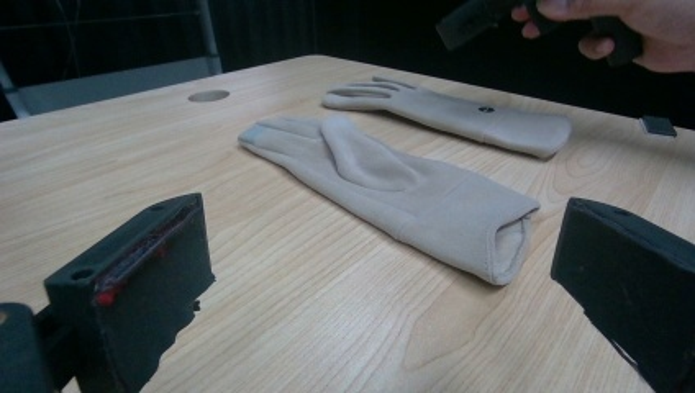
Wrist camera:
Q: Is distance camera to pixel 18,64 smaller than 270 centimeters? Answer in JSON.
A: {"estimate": true}
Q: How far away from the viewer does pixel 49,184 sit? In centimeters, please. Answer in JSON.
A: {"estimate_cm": 26.4}
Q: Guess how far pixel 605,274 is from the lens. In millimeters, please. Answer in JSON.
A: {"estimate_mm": 75}
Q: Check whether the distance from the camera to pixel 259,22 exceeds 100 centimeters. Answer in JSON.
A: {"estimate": true}
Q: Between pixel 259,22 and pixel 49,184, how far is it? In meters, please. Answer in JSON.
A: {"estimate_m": 1.249}
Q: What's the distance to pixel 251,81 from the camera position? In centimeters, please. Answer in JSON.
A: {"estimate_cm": 49.7}
